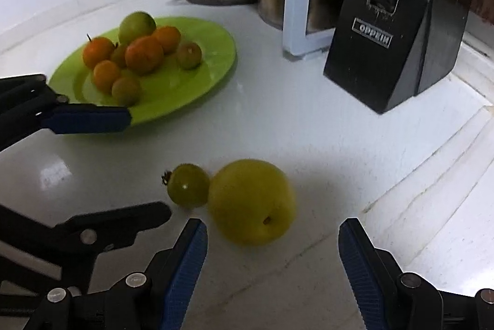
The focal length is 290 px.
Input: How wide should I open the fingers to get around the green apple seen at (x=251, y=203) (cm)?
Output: 4.6 centimeters
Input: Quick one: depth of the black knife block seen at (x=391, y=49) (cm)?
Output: 22.1 centimeters
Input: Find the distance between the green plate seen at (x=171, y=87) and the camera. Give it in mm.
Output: 266 millimeters
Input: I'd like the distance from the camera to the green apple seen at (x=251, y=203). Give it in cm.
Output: 14.3 centimeters
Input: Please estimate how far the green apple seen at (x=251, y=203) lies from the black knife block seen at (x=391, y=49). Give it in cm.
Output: 17.6 centimeters
